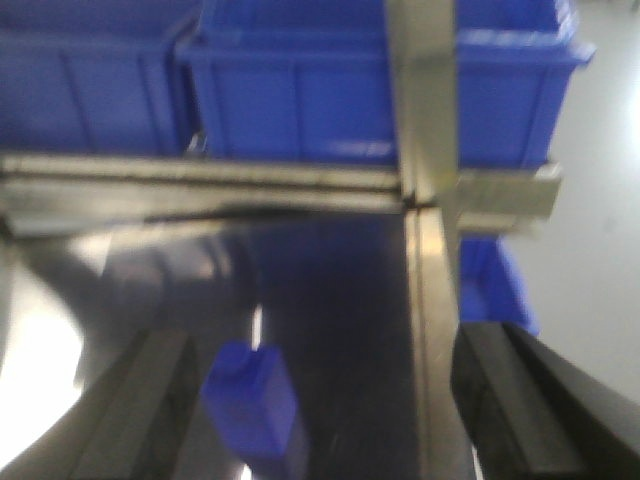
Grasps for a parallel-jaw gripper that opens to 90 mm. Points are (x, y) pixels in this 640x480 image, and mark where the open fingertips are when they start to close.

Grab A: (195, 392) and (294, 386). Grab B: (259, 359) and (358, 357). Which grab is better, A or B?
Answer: A

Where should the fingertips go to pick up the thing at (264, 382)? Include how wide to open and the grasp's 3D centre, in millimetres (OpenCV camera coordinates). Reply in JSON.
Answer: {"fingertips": [[188, 408], [300, 364]], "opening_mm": 79, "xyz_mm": [-52, 111, 339]}

